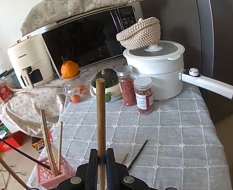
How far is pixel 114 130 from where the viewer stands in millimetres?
444

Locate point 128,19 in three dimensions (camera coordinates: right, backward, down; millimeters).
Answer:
(65, -600, -361)

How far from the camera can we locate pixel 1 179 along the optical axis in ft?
2.082

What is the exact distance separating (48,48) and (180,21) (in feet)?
2.033

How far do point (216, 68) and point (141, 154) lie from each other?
462 millimetres

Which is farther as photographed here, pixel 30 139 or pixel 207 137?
pixel 30 139

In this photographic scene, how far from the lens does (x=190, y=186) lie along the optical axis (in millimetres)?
239

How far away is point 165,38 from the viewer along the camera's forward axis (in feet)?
2.395

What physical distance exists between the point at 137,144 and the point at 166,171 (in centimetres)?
11.9

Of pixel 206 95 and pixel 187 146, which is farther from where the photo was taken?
pixel 206 95

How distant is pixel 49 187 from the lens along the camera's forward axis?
9.39 inches

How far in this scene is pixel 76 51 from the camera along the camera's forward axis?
62.4cm

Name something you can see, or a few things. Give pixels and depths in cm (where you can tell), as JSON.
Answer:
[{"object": "grey tablecloth", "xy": [170, 139], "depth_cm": 37.0}, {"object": "orange", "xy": [70, 69], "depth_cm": 55.2}, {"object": "fridge", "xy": [226, 25]}, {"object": "pink basket", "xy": [49, 175]}, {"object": "woven bowl", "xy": [139, 33], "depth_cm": 43.2}, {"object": "darker wooden chopstick", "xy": [101, 116], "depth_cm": 11.2}]

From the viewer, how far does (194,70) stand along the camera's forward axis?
413mm

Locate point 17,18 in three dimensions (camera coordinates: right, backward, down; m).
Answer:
(-0.644, -0.675, -0.558)

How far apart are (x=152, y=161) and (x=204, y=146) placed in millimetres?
158

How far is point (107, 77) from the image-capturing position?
1.846ft

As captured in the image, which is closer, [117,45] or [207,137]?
[207,137]
